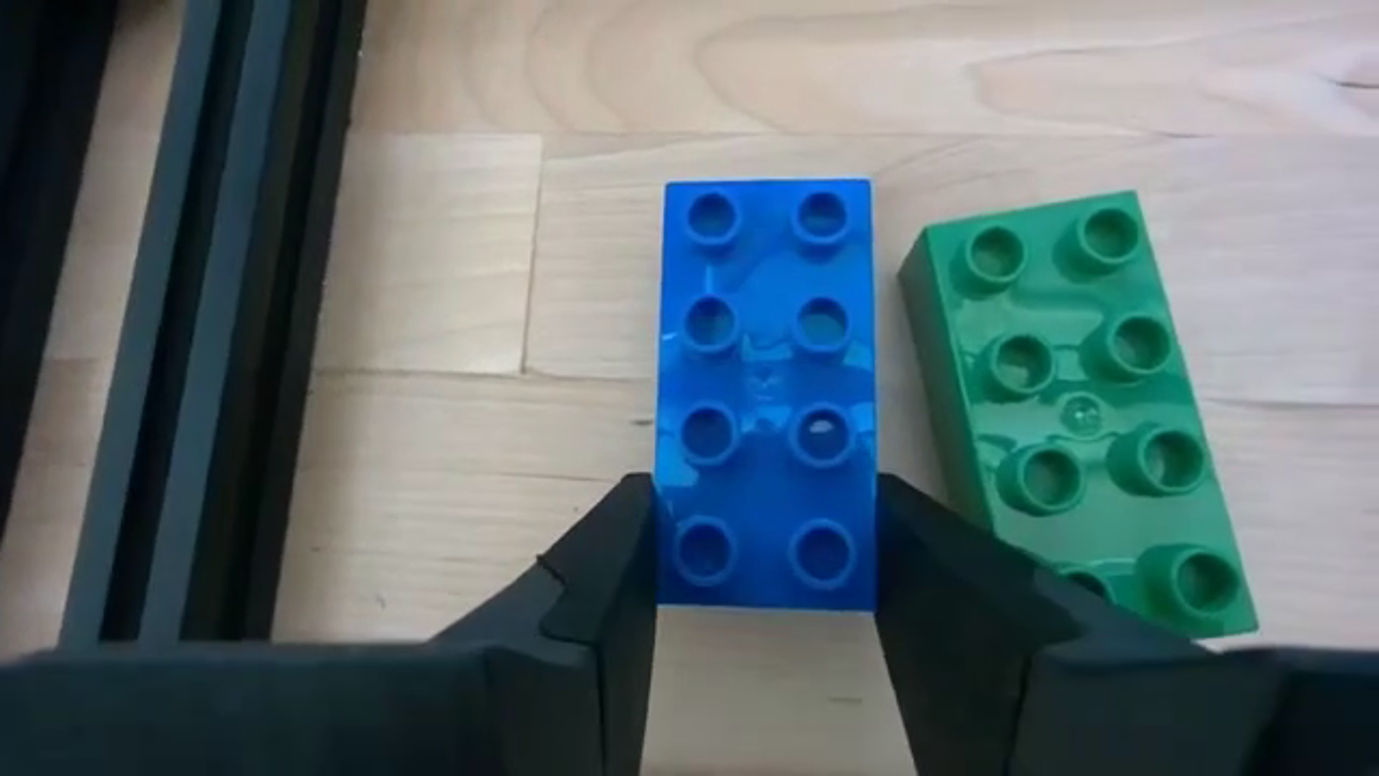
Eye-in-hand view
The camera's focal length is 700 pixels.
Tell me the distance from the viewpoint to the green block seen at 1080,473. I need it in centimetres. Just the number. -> 9.8
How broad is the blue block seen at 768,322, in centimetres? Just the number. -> 3.1
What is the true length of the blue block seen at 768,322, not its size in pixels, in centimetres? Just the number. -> 6.2
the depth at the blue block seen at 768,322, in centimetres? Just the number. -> 10.2
